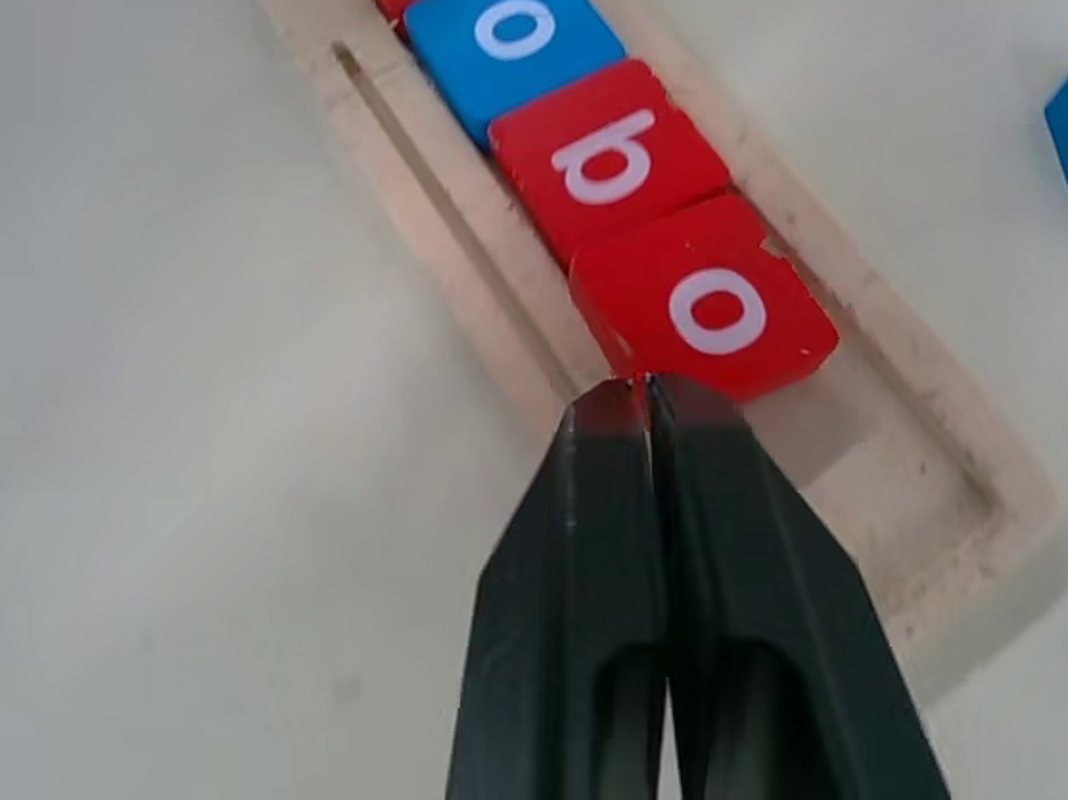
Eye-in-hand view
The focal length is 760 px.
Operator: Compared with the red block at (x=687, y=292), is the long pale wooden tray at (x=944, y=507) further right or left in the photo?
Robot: right
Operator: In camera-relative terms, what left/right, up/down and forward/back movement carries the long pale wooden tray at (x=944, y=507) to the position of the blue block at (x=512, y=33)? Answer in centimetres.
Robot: left by 7 / up by 8 / forward by 3
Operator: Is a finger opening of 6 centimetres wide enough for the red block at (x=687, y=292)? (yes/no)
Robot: Yes.
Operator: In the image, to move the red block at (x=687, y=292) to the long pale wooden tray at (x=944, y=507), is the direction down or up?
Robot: down
